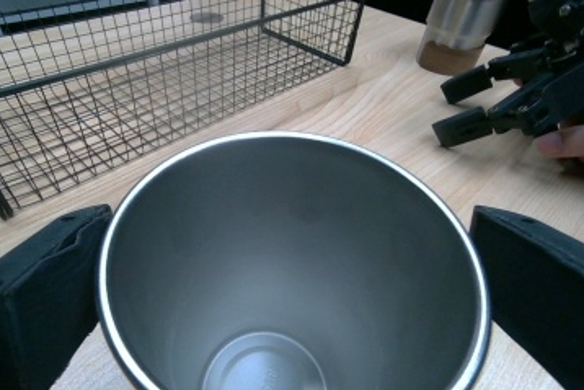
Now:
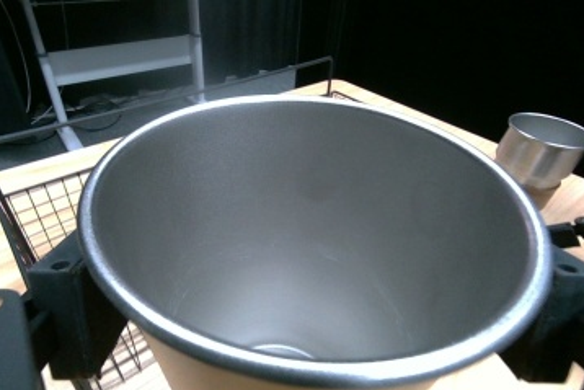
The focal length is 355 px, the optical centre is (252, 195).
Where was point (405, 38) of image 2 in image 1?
out of view
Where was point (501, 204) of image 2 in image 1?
on the gripper
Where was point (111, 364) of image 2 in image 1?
[31, 189]
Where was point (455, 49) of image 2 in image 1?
out of view
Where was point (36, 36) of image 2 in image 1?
out of view
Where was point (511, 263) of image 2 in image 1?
on the gripper
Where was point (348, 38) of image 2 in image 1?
out of view
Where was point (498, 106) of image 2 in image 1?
hidden
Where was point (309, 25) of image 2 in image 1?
out of view
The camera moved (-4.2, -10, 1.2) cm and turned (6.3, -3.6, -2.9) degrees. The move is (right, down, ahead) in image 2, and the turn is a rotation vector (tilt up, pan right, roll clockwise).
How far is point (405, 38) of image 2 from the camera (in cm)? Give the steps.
Same point in image 1: out of view, so can't triangulate
Estimated depth ≈ 125.9 cm
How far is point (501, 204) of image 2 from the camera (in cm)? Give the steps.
Same point in image 1: it moves with the camera, so can't triangulate
Estimated depth ≈ 6.5 cm
